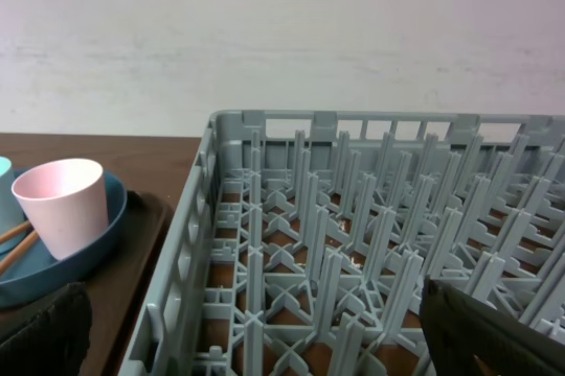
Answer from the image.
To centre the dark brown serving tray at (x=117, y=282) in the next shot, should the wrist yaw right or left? left
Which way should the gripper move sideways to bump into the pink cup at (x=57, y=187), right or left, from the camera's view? left
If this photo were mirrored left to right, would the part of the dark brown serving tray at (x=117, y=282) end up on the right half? yes
